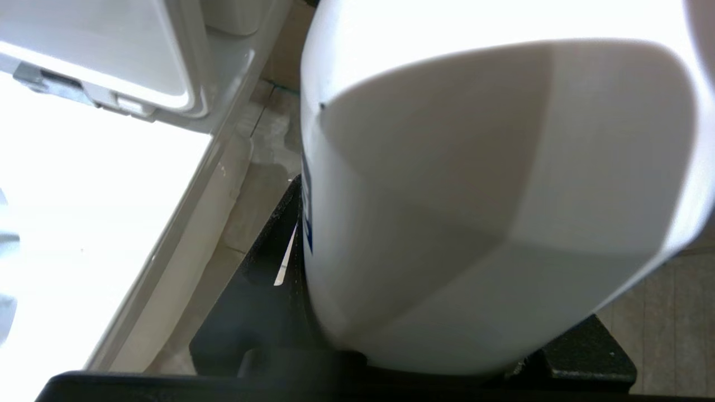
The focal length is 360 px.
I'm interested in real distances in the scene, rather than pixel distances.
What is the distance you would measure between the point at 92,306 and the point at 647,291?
107.2 centimetres

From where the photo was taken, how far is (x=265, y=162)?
0.758 meters

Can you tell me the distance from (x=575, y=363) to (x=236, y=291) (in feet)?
0.224

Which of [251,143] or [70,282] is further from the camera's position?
[251,143]

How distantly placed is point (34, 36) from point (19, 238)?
0.456ft

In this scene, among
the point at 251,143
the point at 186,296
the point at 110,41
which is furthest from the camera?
the point at 251,143

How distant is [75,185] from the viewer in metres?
0.267

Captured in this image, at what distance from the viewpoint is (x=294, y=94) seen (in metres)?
0.829

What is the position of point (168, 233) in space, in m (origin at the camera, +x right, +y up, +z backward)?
(-0.149, -0.025, -0.281)

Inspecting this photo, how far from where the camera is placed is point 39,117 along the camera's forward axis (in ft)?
0.898

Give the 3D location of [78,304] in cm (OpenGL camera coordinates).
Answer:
(-19.5, -7.3, -24.9)

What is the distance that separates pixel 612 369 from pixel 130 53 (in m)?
0.286

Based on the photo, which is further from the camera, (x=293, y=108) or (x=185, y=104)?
(x=293, y=108)

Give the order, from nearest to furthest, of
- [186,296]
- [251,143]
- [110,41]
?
1. [110,41]
2. [186,296]
3. [251,143]

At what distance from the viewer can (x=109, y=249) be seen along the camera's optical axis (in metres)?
0.262

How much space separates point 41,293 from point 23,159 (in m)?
0.101

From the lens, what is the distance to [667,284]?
857 mm

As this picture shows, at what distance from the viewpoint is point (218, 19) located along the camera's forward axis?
0.295 meters

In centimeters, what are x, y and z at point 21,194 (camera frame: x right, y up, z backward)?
(-24.4, 0.5, -25.9)

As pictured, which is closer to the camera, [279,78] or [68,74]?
[68,74]

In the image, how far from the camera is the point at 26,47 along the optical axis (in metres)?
0.247

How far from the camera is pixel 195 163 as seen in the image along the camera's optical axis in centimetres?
29.1

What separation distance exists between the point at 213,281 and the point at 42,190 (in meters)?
0.424
